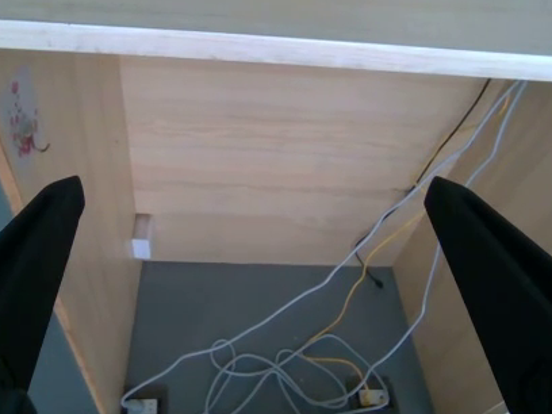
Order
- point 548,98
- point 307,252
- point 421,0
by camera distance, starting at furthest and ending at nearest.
1. point 307,252
2. point 548,98
3. point 421,0

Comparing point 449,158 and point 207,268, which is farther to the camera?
point 207,268

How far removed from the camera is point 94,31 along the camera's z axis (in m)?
0.245

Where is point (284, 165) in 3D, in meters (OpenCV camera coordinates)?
(0.018, -0.093, 1.031)

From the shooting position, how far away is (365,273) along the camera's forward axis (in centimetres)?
133.9

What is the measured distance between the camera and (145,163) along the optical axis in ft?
3.211

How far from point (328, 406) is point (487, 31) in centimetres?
98.4

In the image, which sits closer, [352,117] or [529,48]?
[529,48]

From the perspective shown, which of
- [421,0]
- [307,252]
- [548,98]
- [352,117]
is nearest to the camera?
[421,0]

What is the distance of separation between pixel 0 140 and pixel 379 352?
108.6 cm

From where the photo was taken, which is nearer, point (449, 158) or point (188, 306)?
point (449, 158)

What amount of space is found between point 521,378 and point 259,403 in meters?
1.074

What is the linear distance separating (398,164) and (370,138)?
11.4cm

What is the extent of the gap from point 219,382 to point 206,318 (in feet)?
0.545

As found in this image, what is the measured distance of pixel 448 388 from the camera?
1088mm

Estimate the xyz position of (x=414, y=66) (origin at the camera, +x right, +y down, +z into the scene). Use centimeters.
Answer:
(8.2, -8.4, 28.1)

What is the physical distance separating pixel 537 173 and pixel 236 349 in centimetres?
75.8

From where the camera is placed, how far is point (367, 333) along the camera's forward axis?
4.030 feet

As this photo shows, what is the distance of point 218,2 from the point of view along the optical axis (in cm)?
28.8

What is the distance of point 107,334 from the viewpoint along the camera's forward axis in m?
0.806

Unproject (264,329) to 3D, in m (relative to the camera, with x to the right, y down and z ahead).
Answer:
(-0.031, 0.320, 1.184)

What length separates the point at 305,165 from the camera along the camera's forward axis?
1038 mm

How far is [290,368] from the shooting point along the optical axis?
1135 millimetres
